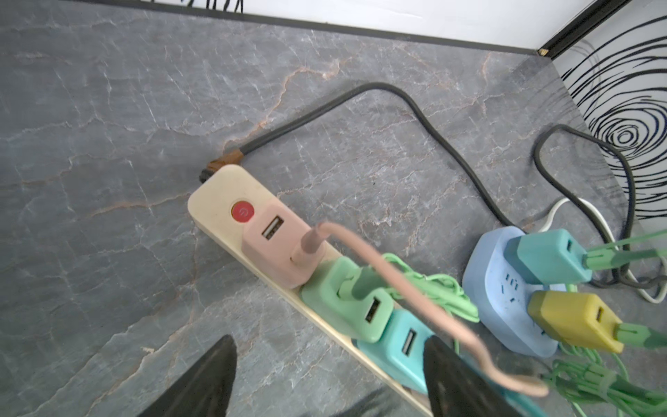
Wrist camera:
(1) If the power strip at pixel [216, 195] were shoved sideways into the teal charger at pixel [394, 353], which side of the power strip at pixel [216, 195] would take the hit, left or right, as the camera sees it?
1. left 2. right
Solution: 2
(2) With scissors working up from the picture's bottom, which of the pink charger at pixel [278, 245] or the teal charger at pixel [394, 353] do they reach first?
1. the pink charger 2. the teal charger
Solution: 2
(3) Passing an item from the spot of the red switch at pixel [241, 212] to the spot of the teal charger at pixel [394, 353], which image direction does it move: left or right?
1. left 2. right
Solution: 2
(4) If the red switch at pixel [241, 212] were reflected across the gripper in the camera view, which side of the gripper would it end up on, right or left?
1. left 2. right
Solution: 2
